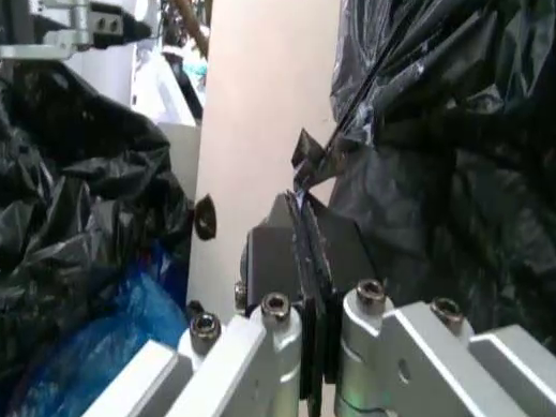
The surface at x=141, y=236 is it farther from camera than the surface at x=114, y=323? Format: JSON
=> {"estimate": true}
How far away does the surface at x=285, y=6 sit from the point where this was shot in mm? Format: JSON
=> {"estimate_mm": 541}
At what distance from the camera does the surface at x=311, y=118 appear in mm? Format: JSON
=> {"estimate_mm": 509}
Depth reading at the surface at x=268, y=43 in mm? Format: JSON
=> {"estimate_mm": 563}
Please tell me the depth of the surface at x=84, y=258 as seen from the camera. Measure in mm. Format: JSON
=> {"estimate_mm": 459}
